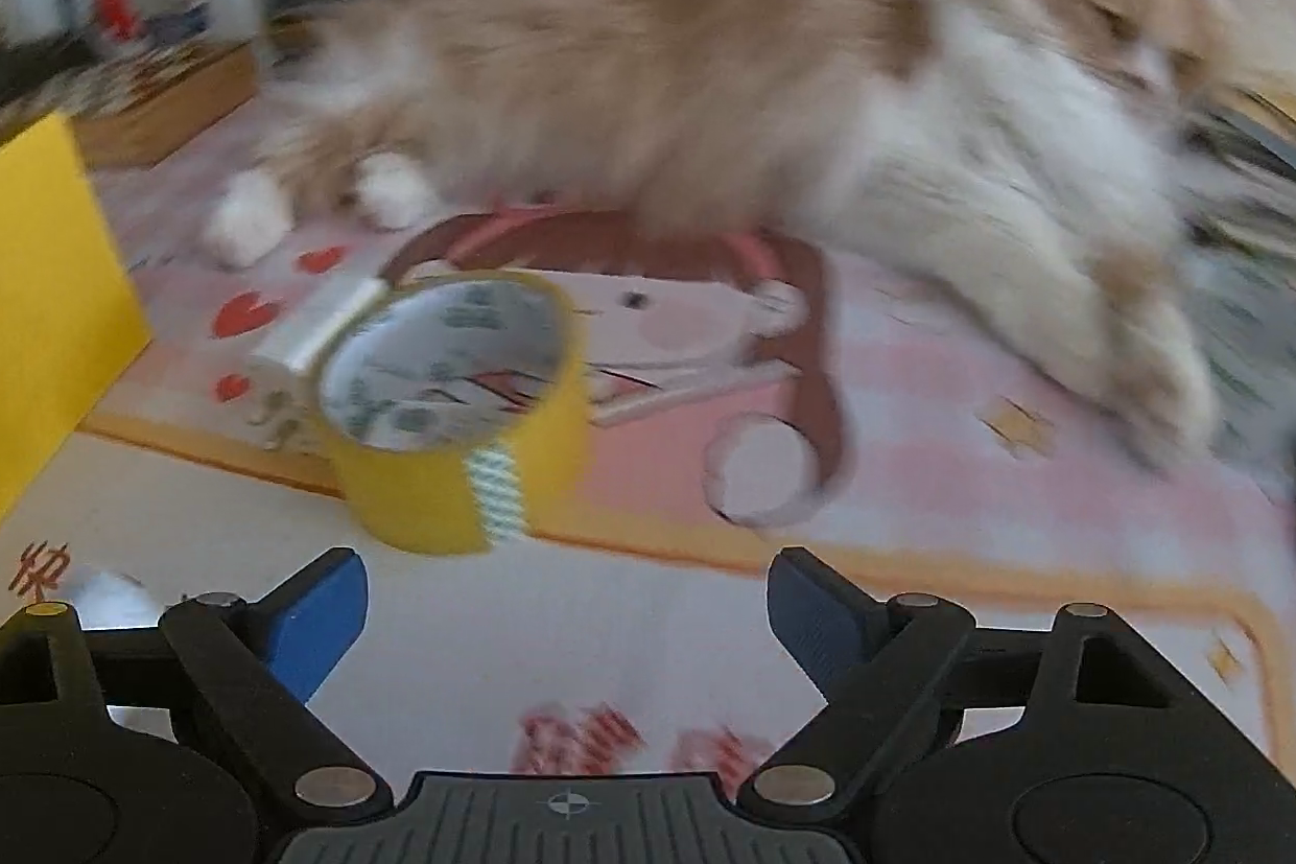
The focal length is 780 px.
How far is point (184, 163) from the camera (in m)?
0.472
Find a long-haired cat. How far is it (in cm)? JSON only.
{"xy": [960, 106], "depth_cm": 28.2}
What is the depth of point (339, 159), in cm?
36.7
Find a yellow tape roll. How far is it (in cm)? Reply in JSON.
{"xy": [449, 402], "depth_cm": 25.0}
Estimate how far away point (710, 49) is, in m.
0.304
